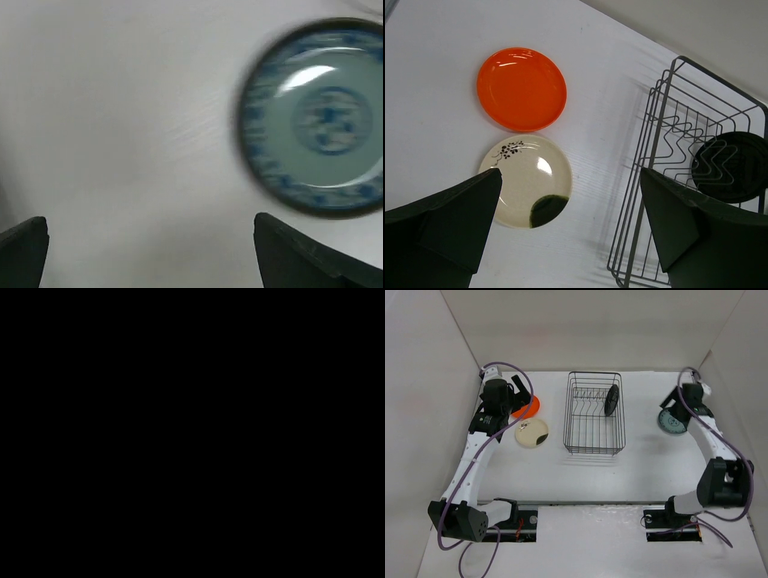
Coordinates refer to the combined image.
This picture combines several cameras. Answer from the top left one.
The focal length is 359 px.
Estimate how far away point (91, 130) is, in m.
0.318
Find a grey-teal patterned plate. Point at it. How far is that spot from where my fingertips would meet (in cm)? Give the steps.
Where the fingertips would meet: pixel (150, 222), depth ≈ 14.9 cm
Grey-teal patterned plate: pixel (338, 118), depth ≈ 27.9 cm
Ahead = object depth - fingertip depth = 27.9 - 14.9 = 13.0 cm
Right of the fingertips ≈ 14.2 cm
Down from the fingertips ≈ -6.4 cm
Straight-line distance = sqrt(ahead^2 + right^2 + down^2) = sqrt(13.0^2 + 14.2^2 + (-6.4)^2) = 20.3 cm
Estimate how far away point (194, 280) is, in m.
0.307
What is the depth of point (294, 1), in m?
0.283
